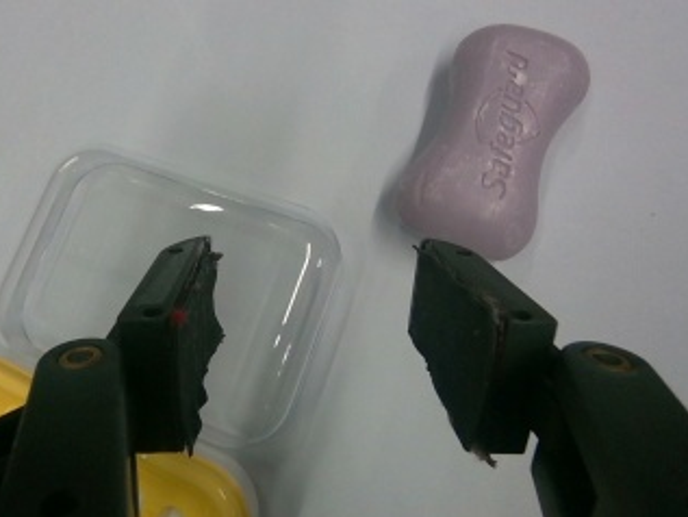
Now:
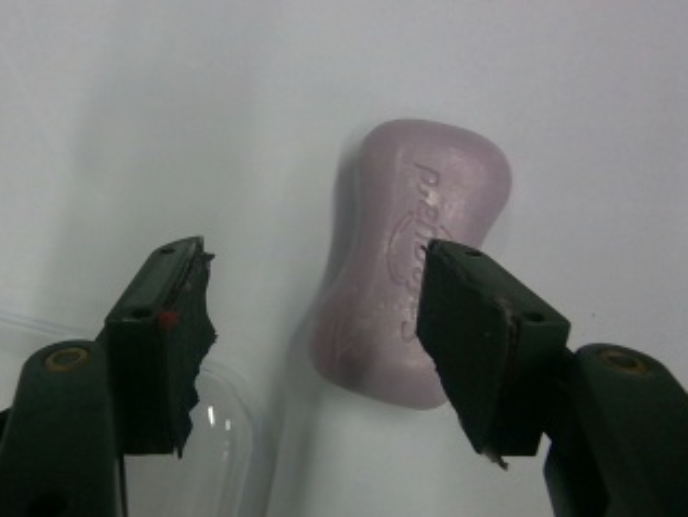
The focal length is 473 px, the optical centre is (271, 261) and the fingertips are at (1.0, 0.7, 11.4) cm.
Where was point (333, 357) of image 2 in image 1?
[420, 199]
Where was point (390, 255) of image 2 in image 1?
[478, 121]
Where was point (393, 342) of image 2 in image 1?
[474, 187]
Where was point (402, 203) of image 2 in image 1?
[493, 81]
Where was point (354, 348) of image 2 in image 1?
[440, 191]
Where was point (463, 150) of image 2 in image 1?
[551, 45]
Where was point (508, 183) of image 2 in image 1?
[588, 78]
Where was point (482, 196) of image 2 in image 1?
[564, 82]
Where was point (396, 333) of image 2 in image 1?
[477, 180]
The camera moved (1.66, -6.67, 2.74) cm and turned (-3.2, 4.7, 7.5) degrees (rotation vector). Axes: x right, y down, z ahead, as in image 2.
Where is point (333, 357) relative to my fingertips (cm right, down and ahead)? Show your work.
In image 1: (420, 199)
Lens distortion: small
Without the rotation = (420, 199) rotated by (3.2, -4.7, -7.5) degrees = (369, 157)
Disparity in y = 157 - 357 = -200 px
Pixels from centre = 157 - 261 = -104 px
Depth = (focal length * move down - pixels from centre * move ahead) / disparity = (473 * (-6.67) - (-104) * 2.74) / (-200) = (-3154.91 - (-284.96)) / (-200) = -2869.95 / (-200) = 14.3 cm
Right of the camera = (x - centre x) * depth / focal length = (333 - 271) * 14.3 / 473 = 1.9 cm
Down from the camera = (y - centre y) * depth / focal length = (357 - 261) * 14.3 / 473 = 2.9 cm
Offset = (right, down, depth) - fingertips = (1.9, 2.9, 14.3) - (1.0, 0.7, 11.4) = (0.9, 2.2, 2.9) cm
Would the fingertips close on that exact spot? no
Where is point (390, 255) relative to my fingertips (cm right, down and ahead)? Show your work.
In image 1: (478, 121)
Lens distortion: small
Without the rotation = (478, 121) rotated by (3.2, -4.7, -7.5) degrees = (416, 73)
Disparity in y = 73 - 255 = -182 px
Pixels from centre = 73 - 261 = -188 px
Depth = (focal length * move down - pixels from centre * move ahead) / disparity = (473 * (-6.67) - (-188) * 2.74) / (-182) = (-3154.91 - (-515.12)) / (-182) = -2639.79 / (-182) = 14.5 cm
Right of the camera = (x - centre x) * depth / focal length = (390 - 271) * 14.5 / 473 = 3.6 cm
Down from the camera = (y - centre y) * depth / focal length = (255 - 261) * 14.5 / 473 = -0.2 cm
Offset = (right, down, depth) - fingertips = (3.6, -0.2, 14.5) - (1.0, 0.7, 11.4) = (2.6, -0.9, 3.1) cm
Would the fingertips close on that exact spot? no
